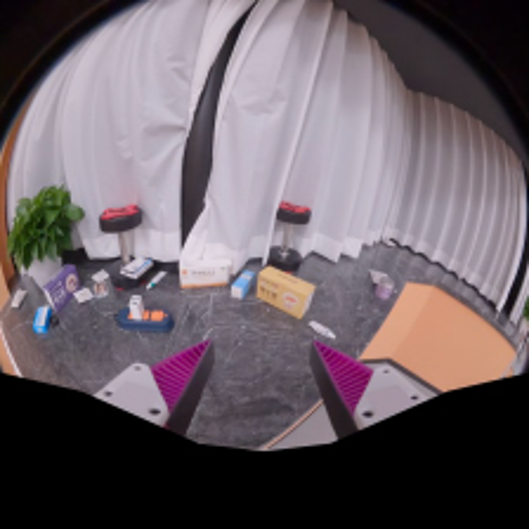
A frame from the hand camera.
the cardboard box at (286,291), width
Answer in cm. 10.6
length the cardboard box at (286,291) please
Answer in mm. 180
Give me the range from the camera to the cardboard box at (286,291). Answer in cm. 62.2
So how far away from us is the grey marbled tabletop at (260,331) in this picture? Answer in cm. 56.6
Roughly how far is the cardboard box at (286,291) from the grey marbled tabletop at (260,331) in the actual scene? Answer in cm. 14.5
